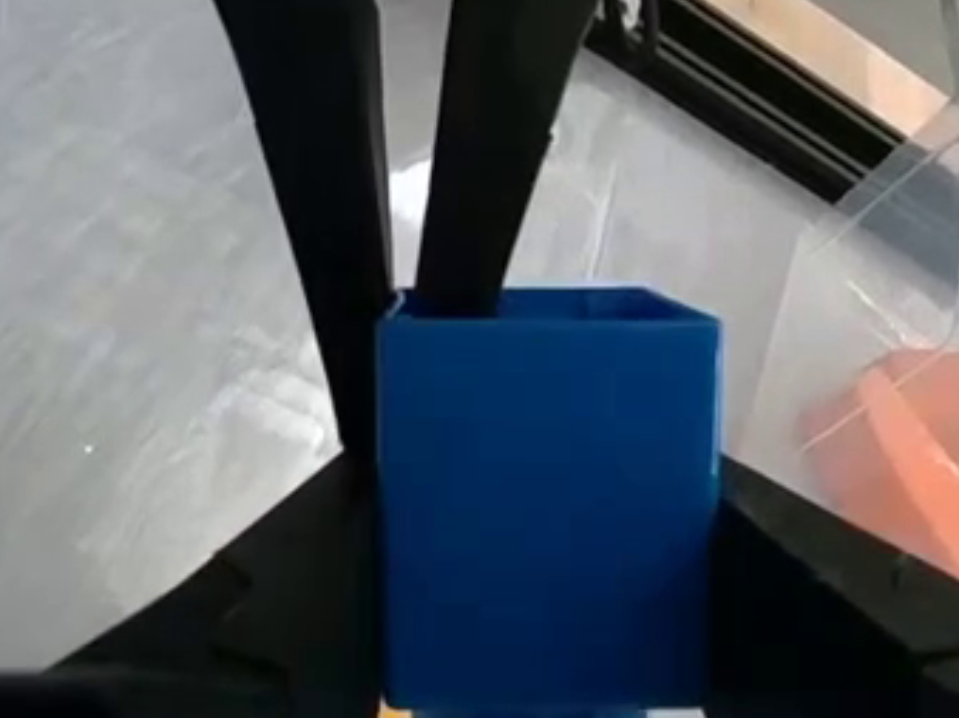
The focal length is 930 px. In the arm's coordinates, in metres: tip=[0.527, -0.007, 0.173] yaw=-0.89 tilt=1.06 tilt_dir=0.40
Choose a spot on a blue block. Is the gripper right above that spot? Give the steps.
Blue block: pixel (551, 398)
Where the gripper would land: (520, 491)
Gap right in the image ≈ -0.011 m (as if seen from straight overhead; perspective puts the point's pixel right of the landing spot)
Gap up in the image ≈ -0.004 m
Image right, in the arm's axes = (cos(yaw), sin(yaw)) = (cos(-0.89), sin(-0.89)) = (0.629, -0.777)
Image up, in the arm's axes = (-sin(yaw), cos(yaw)) = (0.777, 0.629)
Move = gap right × image right + gap up × image up = -0.011 × (0.629, -0.777) + (-0.004) × (0.777, 0.629) = (-0.010, 0.006) m
Target = tip + move = (0.527, -0.007) + (-0.010, 0.006) = (0.517, -0.001) m
Distance to move = √((-0.010)² + 0.006²) = 0.012 m
Lined up (within 0.02 m)? 0.012 < 0.02, so yes
